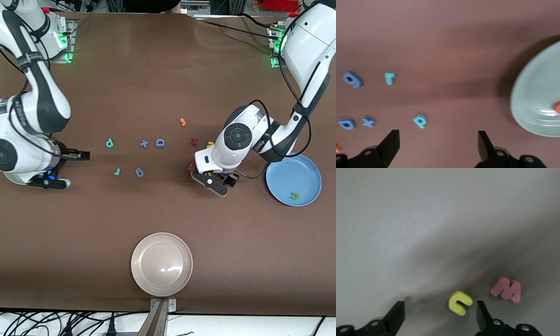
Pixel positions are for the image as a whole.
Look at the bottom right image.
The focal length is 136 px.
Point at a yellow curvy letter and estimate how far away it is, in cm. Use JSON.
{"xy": [453, 302], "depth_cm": 15.8}
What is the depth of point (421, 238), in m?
0.156
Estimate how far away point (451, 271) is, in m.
0.160
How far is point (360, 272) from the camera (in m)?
0.156
